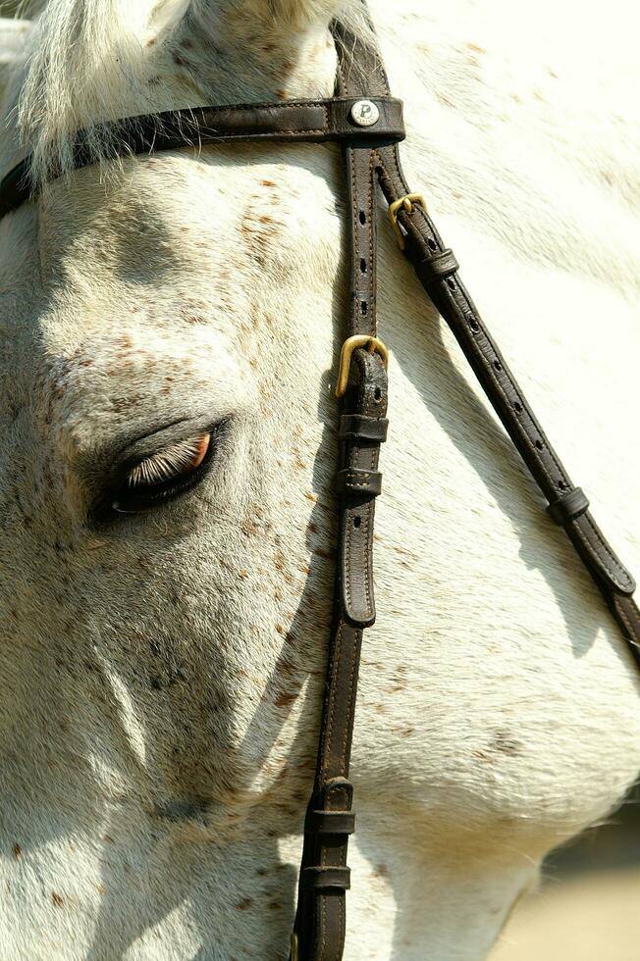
the spot at pixel (42,579) camera depth: 60.2 centimetres
distance camera to the spot at pixel (123,361): 58.4 centimetres
Euclidean the spot at pixel (202,682)–the brass buckle near (348,354): 14.8 centimetres
measured depth of the brass buckle near (348,354): 60.3 centimetres
